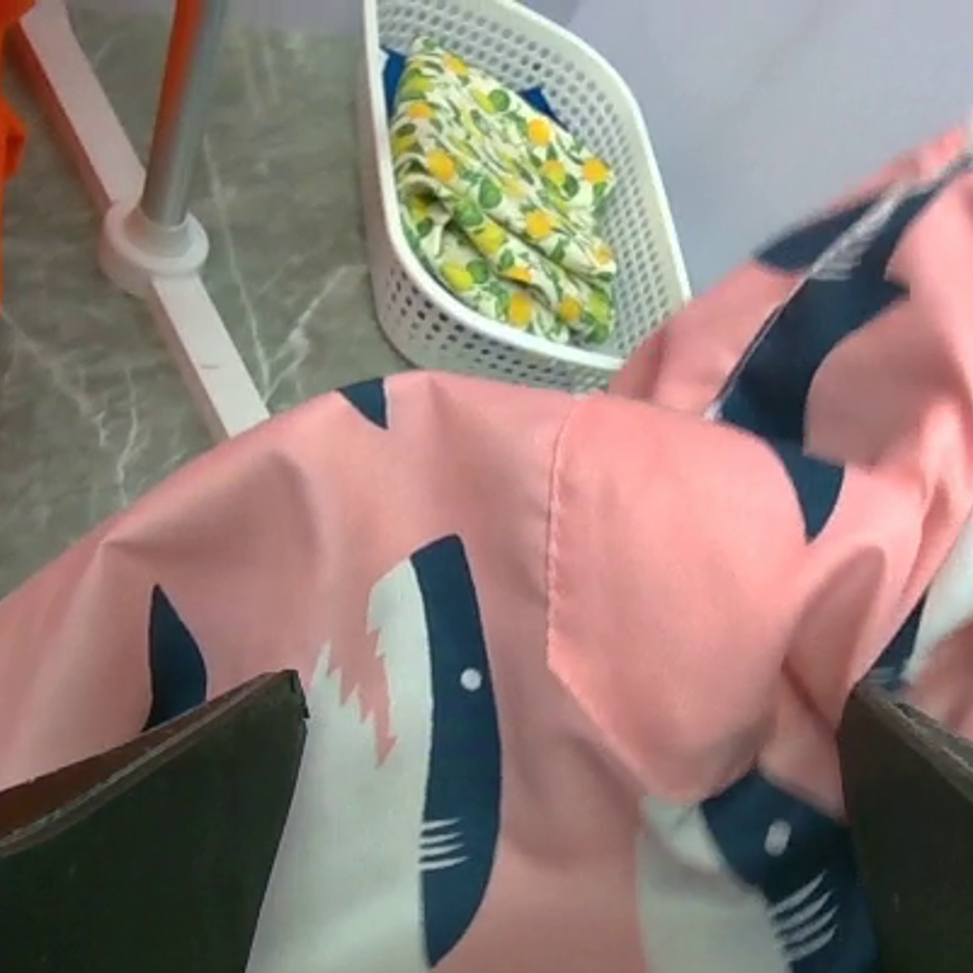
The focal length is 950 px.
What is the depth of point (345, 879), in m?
0.148
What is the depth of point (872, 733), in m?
0.131
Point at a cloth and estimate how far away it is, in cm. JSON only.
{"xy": [503, 192], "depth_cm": 63.8}
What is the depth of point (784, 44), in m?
0.757
